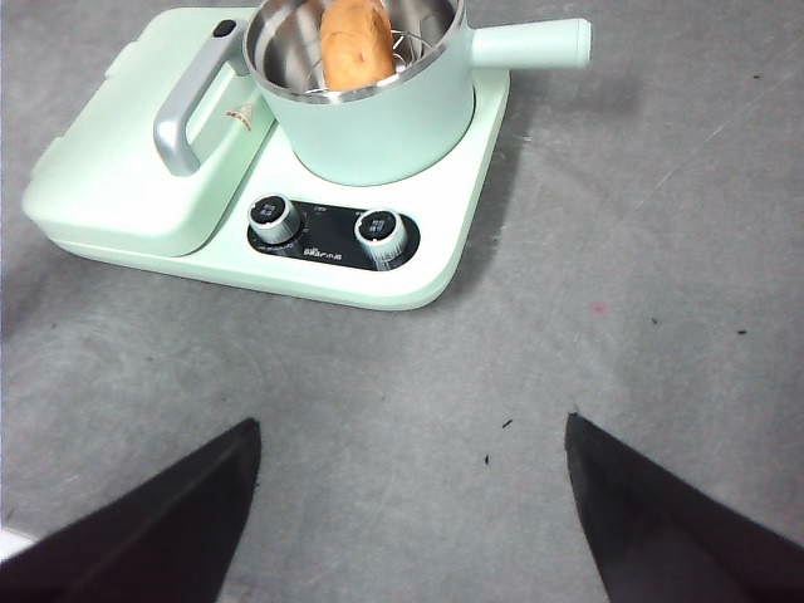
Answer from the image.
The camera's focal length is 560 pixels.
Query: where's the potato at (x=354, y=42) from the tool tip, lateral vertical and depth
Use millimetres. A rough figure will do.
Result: 39 mm to the left; 96 mm up; 318 mm forward
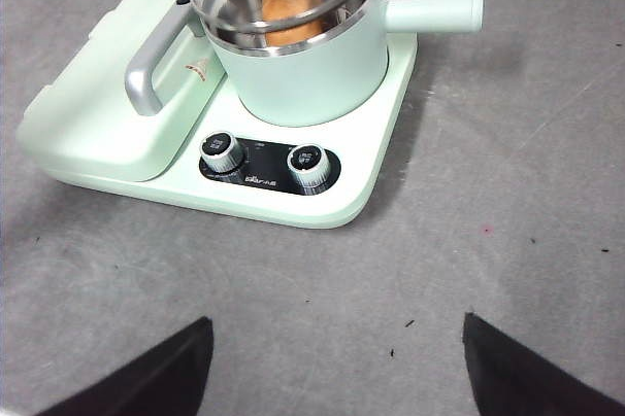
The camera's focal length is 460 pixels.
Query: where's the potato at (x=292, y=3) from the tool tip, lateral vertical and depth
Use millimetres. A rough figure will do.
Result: 37 mm to the left; 99 mm up; 318 mm forward
